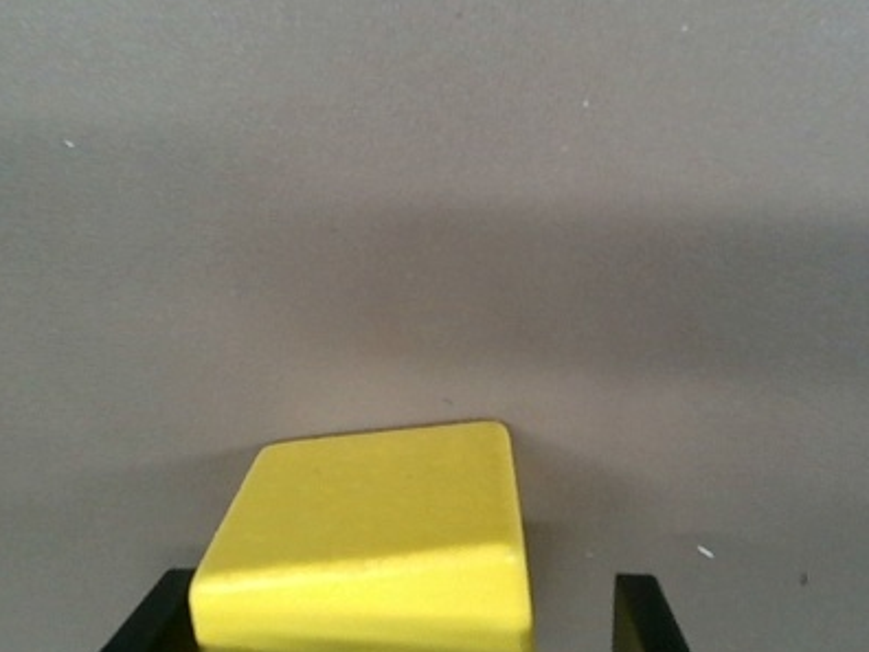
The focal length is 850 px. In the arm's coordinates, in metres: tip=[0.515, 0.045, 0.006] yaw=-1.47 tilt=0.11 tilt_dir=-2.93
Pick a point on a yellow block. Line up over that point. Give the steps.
Yellow block: at (365, 615)
Going straight down, the gripper lands at: (419, 609)
Offset right in the image ≈ -0.006 m
Offset up in the image ≈ 0.021 m
Image right, in the arm's axes = (cos(yaw), sin(yaw)) = (cos(-1.47), sin(-1.47)) = (0.101, -0.995)
Image up, in the arm's axes = (-sin(yaw), cos(yaw)) = (0.995, 0.101)
Move = offset right × image right + offset up × image up = -0.006 × (0.101, -0.995) + 0.021 × (0.995, 0.101) = (0.020, 0.008) m
New position = tip + move = (0.515, 0.045) + (0.020, 0.008) = (0.535, 0.053) m
Distance to move = √(0.020² + 0.008²) = 0.022 m
Already lined up (within 0.02 m)? 0.022 ≥ 0.02, so no
